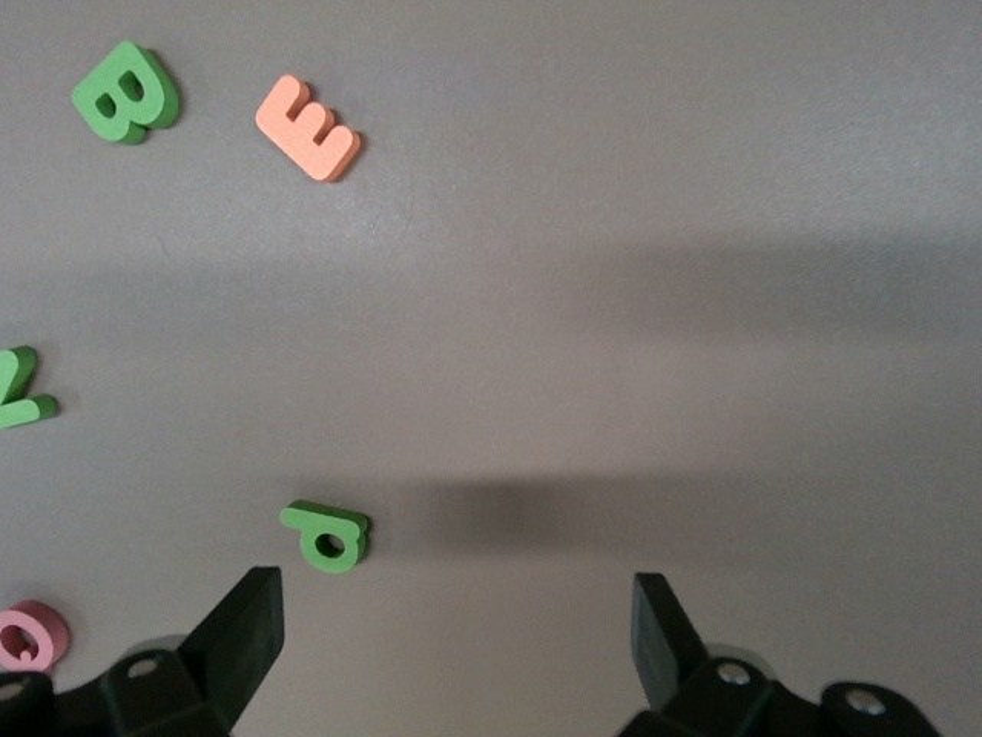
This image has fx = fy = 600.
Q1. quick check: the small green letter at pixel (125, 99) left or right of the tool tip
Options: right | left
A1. left

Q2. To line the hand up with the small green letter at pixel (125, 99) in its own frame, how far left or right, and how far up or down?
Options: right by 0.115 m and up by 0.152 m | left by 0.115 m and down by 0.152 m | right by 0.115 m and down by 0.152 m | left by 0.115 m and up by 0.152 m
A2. left by 0.115 m and up by 0.152 m

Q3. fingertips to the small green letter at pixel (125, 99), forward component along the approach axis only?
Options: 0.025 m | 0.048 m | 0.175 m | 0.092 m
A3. 0.048 m

